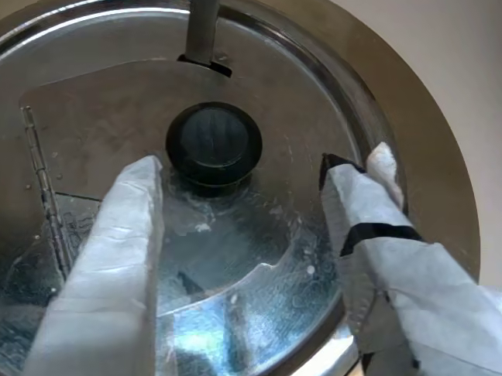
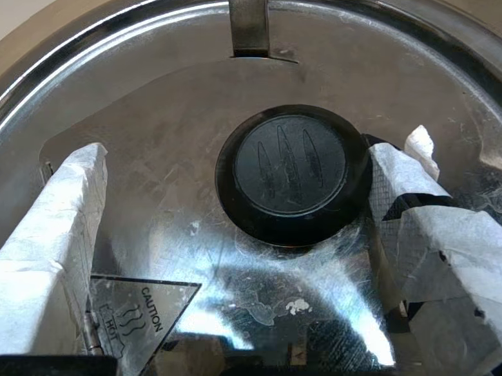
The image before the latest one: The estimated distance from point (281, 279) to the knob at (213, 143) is 6.7 cm.
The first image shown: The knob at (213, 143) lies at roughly 22.5 cm from the camera.
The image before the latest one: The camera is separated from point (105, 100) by 25.4 cm.
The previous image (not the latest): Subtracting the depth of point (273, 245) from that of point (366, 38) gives 5.8 cm.
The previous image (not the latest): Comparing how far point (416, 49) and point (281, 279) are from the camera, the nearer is point (281, 279).
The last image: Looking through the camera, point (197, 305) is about 9.7 cm away.
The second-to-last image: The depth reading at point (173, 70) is 26.7 cm.
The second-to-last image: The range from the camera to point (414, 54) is 29.2 cm.
